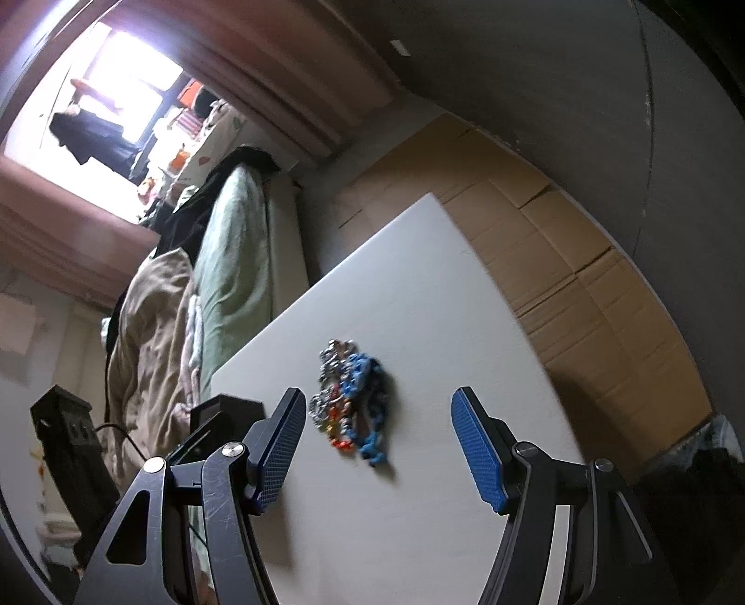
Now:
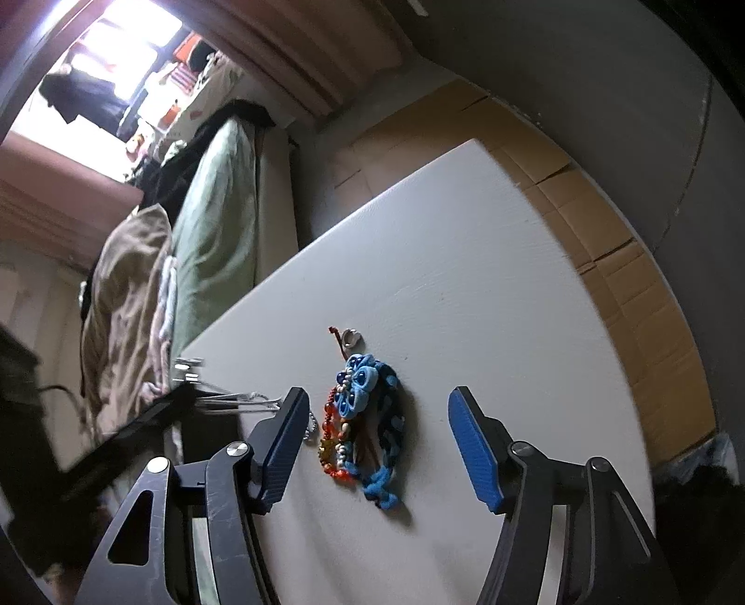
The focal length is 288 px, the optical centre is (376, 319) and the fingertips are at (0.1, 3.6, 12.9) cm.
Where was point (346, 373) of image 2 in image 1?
[347, 366]
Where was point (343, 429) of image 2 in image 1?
[346, 407]
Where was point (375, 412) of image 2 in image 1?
[366, 391]
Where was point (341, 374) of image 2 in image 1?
[343, 367]
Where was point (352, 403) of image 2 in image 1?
[354, 385]
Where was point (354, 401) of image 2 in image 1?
[356, 384]
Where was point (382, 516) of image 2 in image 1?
[372, 472]
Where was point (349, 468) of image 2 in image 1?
[350, 434]
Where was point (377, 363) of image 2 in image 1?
[368, 357]
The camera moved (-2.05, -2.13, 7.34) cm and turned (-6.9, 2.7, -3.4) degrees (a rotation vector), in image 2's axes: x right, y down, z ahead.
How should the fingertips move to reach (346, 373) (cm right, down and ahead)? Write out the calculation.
Match in image 1: (347, 366)
Lens distortion: small
With the camera's turn undone = (347, 366) rotated by (6.9, -2.7, 3.4) degrees = (332, 329)
Disparity in y = 329 - 373 = -44 px
Pixels from centre = 329 - 319 = 10 px
Depth = (focal length · move down - pixels from centre · move ahead) / disparity = (288 · (-2.13) - 10 · 7.34) / (-44) = (-613.44 - 73.4) / (-44) = -686.84 / (-44) = 15.6 cm
Right of the camera = (x - centre x) · depth / focal length = (346 - 376) · 15.6 / 288 = -1.6 cm
Down from the camera = (y - centre y) · depth / focal length = (373 - 319) · 15.6 / 288 = 2.9 cm
From the fingertips = (right, down, depth) - fingertips = (-1.6, 2.9, 15.6) - (0.1, 3.6, 12.9) = (-1.7, -0.7, 2.7) cm
Would closing now pinch that exact spot? no
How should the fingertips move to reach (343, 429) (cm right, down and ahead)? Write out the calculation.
Match in image 1: (346, 407)
Lens distortion: small
With the camera's turn undone = (346, 407) rotated by (6.9, -2.7, 3.4) degrees = (329, 368)
Disparity in y = 368 - 429 = -61 px
Pixels from centre = 368 - 319 = 49 px
Depth = (focal length · move down - pixels from centre · move ahead) / disparity = (288 · (-2.13) - 49 · 7.34) / (-61) = (-613.44 - 359.66) / (-61) = -973.1 / (-61) = 16.0 cm
Right of the camera ≈ -2.0 cm
Down from the camera ≈ 6.5 cm
From the fingertips = (right, down, depth) - fingertips = (-2.0, 6.5, 16.0) - (0.1, 3.6, 12.9) = (-2.1, 2.9, 3.1) cm
Would closing now pinch that exact spot? no
